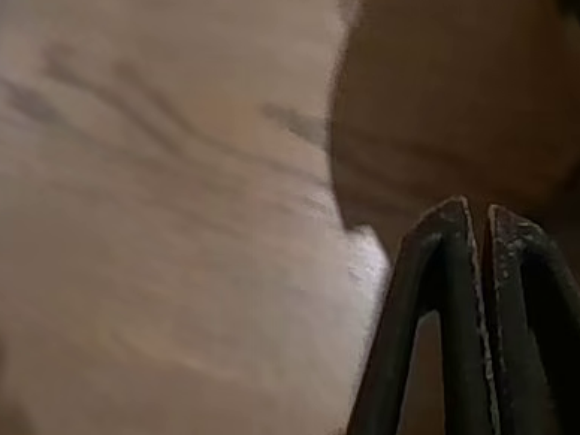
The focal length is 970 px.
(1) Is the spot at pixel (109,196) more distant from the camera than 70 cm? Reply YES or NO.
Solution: YES
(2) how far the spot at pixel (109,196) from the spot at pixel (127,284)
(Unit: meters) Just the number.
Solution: 0.094
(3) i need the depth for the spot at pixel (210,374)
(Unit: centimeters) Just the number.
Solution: 101.4
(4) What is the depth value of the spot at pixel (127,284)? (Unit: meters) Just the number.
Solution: 1.027
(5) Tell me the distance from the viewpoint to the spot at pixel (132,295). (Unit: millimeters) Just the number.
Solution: 1025
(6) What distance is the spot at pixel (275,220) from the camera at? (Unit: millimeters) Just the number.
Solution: 1038
